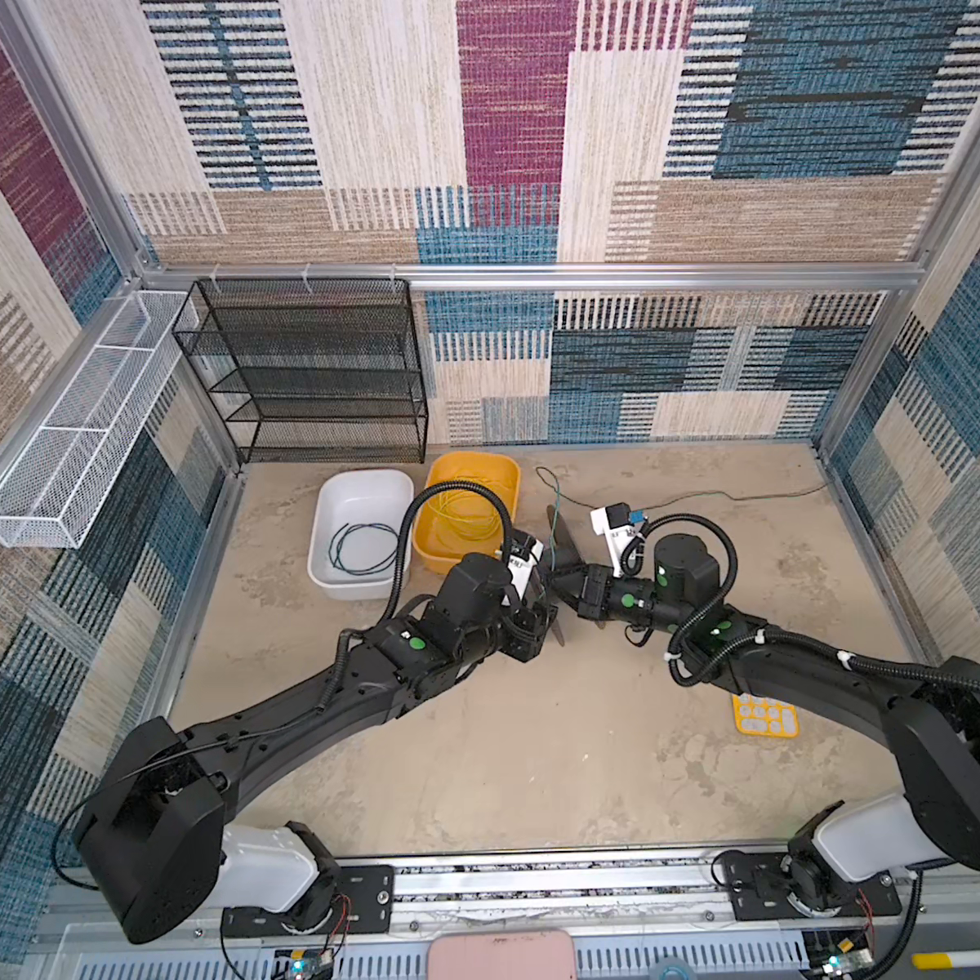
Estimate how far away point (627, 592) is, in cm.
74.2
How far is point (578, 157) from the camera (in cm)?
85.7
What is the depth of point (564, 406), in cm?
121.1
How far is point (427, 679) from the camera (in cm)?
58.0
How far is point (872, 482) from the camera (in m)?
1.14
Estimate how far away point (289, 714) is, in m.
0.49
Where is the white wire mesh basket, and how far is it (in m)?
(48, 497), 0.710 m
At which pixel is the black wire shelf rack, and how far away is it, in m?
(301, 368), 1.123 m
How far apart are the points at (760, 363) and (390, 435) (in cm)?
72.4
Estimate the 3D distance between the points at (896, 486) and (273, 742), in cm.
106.7
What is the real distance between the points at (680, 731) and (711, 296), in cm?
70.1
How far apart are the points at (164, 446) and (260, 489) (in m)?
0.20
